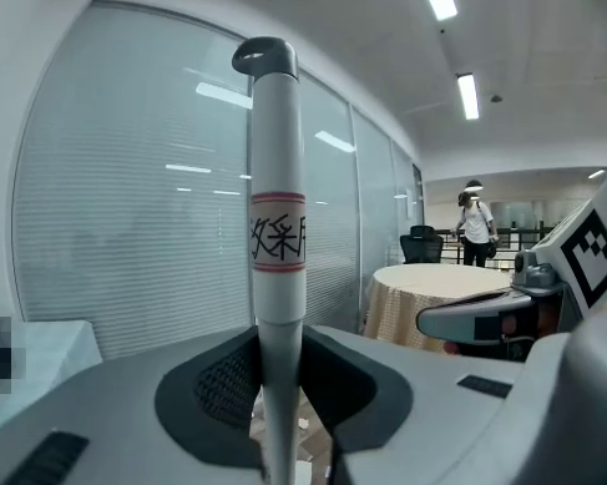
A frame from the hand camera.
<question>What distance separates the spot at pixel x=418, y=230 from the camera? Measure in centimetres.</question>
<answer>199.4cm.</answer>
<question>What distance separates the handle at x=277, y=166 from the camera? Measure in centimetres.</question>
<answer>7.5cm.</answer>
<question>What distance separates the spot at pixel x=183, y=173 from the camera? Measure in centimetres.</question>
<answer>69.6cm.</answer>
